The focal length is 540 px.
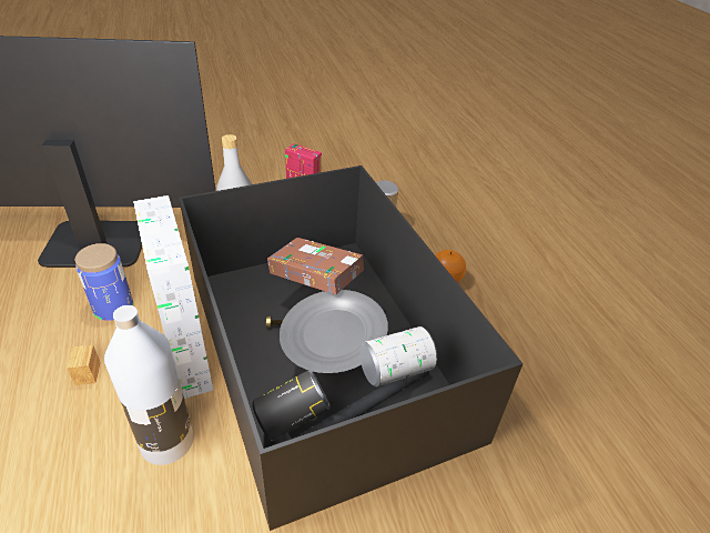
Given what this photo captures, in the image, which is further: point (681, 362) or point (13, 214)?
point (13, 214)

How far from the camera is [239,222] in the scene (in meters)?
1.169

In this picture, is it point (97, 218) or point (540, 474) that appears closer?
point (540, 474)

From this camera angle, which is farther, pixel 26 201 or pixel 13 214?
pixel 13 214

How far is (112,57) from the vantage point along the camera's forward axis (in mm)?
1010

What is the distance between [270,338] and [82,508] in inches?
16.88

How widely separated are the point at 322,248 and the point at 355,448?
1.526ft

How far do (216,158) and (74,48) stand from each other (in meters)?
0.645

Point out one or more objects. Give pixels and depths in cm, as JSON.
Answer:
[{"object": "block", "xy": [83, 364], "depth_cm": 96.8}, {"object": "bottle", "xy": [149, 388], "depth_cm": 75.9}, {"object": "monitor", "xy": [100, 133], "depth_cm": 110.9}, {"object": "can", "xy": [290, 405], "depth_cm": 85.7}]

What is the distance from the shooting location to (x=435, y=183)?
1580 mm

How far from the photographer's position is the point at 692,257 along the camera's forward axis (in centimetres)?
137.7

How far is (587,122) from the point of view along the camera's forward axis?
194.1 cm

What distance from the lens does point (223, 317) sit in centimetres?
113.7

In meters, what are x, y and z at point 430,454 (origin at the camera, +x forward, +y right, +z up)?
(0.874, 0.123, -0.304)

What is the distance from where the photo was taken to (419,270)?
3.419 feet

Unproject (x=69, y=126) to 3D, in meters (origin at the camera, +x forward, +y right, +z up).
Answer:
(1.094, -0.578, 0.284)

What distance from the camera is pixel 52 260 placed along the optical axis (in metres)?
1.233

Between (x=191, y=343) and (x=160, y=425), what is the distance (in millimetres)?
142
